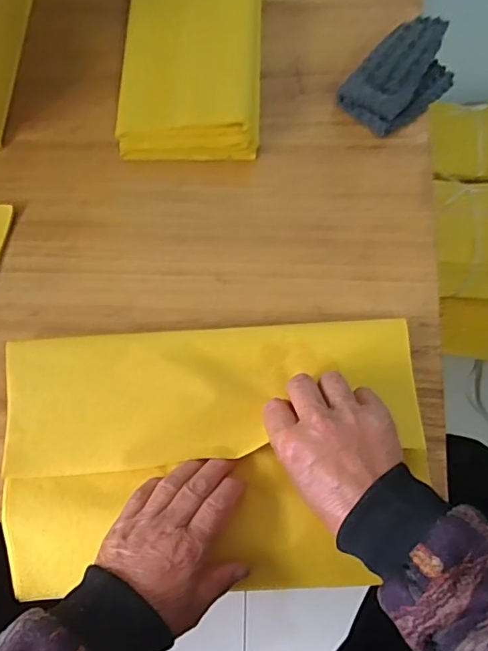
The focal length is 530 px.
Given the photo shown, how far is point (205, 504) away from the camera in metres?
0.35

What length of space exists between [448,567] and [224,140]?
15.37 inches

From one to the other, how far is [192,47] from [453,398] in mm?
675

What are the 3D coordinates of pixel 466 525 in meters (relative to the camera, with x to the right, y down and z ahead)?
(0.126, 0.114, 0.290)

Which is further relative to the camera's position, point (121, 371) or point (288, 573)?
point (121, 371)

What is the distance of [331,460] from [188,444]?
0.393 feet

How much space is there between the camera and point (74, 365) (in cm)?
41.4

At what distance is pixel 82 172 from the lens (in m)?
0.52

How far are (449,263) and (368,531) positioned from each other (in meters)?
0.51

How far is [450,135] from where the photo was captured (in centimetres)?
82.0

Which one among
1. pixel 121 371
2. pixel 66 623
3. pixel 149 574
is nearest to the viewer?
pixel 66 623

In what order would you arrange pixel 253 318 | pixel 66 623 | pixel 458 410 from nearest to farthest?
pixel 66 623 → pixel 253 318 → pixel 458 410

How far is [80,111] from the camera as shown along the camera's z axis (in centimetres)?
56.1

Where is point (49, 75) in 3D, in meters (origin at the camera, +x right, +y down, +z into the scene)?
(-0.198, -0.246, 0.580)

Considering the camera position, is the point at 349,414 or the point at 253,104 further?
the point at 253,104

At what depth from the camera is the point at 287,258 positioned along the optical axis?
47.5 cm

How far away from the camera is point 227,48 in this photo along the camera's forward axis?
0.52m

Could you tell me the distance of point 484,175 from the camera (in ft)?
2.61

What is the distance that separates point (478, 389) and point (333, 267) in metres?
0.56

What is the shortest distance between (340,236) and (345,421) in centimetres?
20.3

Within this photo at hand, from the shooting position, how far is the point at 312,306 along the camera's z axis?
459 mm

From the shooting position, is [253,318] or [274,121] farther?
[274,121]

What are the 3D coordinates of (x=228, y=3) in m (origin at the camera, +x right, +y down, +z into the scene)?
(-0.016, -0.285, 0.543)
